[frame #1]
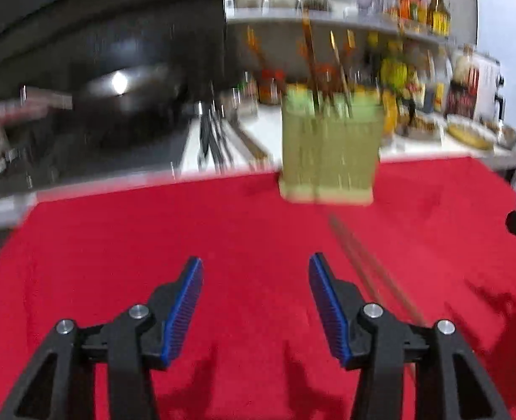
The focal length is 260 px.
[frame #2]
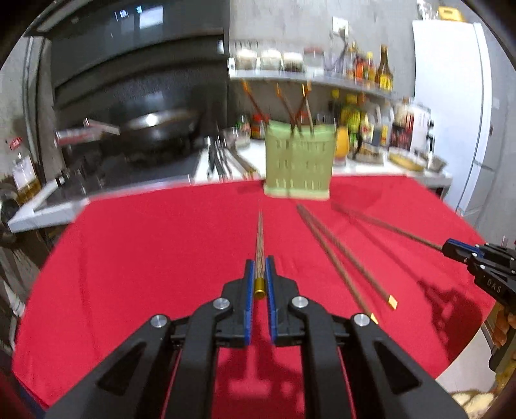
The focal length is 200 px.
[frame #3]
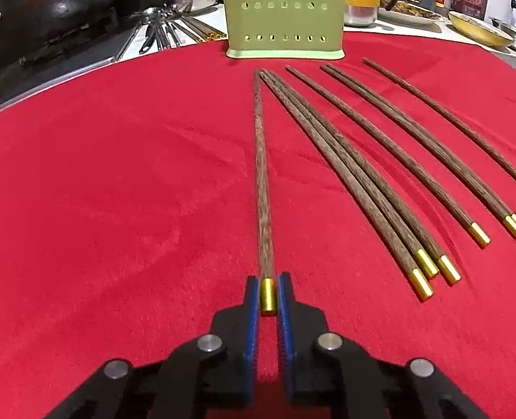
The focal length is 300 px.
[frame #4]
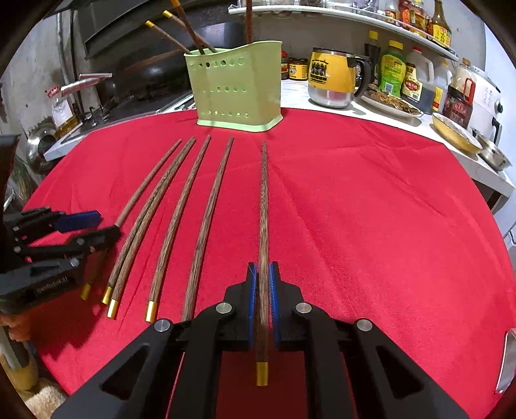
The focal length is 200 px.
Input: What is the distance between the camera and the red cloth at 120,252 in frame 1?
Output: about 28.4 cm
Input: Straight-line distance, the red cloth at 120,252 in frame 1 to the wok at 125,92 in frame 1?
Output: about 30.6 cm
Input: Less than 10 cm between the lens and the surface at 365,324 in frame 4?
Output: yep
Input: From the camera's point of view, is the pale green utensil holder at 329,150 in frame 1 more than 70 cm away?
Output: nope
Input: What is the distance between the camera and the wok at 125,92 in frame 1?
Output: about 40.4 cm
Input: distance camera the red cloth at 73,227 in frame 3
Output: about 16.1 cm
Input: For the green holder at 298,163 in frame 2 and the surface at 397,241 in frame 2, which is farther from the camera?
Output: the green holder at 298,163 in frame 2
